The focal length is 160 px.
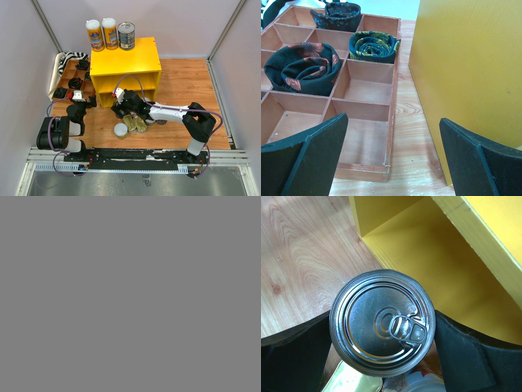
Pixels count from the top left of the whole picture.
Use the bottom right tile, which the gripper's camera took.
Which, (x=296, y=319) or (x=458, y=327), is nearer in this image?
(x=458, y=327)

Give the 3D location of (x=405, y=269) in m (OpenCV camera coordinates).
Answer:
(0.023, -0.035, 0.237)

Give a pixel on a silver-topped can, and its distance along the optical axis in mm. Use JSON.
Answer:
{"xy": [382, 322], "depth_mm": 116}

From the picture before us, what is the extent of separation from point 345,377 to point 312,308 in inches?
4.34

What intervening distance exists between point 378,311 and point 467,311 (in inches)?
6.95

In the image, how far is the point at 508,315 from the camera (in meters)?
0.245

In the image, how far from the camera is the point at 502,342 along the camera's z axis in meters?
0.077

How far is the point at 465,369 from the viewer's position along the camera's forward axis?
0.082 m

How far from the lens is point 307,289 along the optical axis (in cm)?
23.3

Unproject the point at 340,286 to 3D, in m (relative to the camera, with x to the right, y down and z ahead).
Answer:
(-0.075, -0.009, 0.237)

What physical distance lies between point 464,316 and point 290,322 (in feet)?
0.838

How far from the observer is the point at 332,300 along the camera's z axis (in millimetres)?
234

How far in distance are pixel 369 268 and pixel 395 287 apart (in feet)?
0.444

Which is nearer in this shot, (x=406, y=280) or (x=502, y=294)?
(x=406, y=280)

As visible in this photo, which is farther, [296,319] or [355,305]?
[296,319]

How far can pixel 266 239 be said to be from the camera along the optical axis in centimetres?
23.8

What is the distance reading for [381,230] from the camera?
24.0 centimetres

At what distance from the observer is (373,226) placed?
22.8 cm
